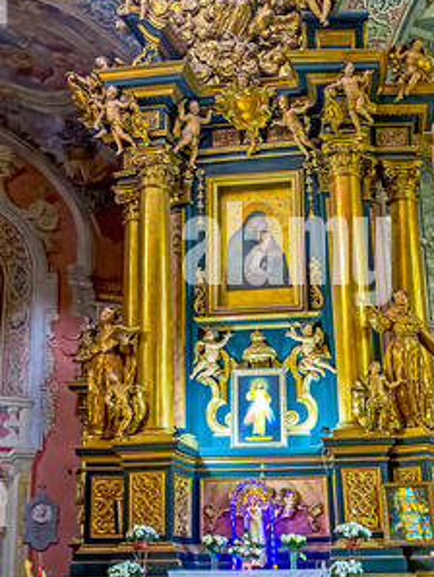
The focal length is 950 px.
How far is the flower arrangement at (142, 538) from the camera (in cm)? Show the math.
Opposite edges: (153, 527), (134, 546)
Actual size ~ 23.1 cm
Size in the image = sqrt((153 - 134)**2 + (546 - 527)**2) = 27 px
Distance from the camera = focal length * actual size / size in the image = 950 * 23.1 / 27 = 812.8 cm
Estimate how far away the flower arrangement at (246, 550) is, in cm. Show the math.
Opposite edges: (228, 549), (264, 549)
Actual size ~ 31.6 cm
Size in the image = 264 - 228 = 36 px
Distance from the camera = focal length * actual size / size in the image = 950 * 31.6 / 36 = 833.9 cm
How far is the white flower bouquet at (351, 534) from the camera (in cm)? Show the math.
Opposite edges: (334, 534), (372, 534)
Actual size ~ 30.9 cm
Size in the image = 372 - 334 = 38 px
Distance from the camera = focal length * actual size / size in the image = 950 * 30.9 / 38 = 772.5 cm
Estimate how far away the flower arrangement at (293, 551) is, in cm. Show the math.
Opposite edges: (293, 533), (293, 569)
Actual size ~ 30.8 cm
Size in the image = 569 - 533 = 36 px
Distance from the camera = focal length * actual size / size in the image = 950 * 30.8 / 36 = 812.8 cm
